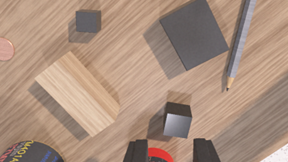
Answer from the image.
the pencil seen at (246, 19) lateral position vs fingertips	Right: 7.5 centimeters
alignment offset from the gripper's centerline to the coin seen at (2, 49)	Left: 16.6 centimeters and up: 2.5 centimeters
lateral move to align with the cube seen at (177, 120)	Right: 1.0 centimeters
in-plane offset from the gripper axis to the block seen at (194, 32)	Right: 2.4 centimeters and up: 4.6 centimeters
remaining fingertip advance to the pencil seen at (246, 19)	11.5 centimeters
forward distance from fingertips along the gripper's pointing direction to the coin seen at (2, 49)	12.4 centimeters
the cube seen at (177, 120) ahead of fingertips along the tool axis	9.9 centimeters
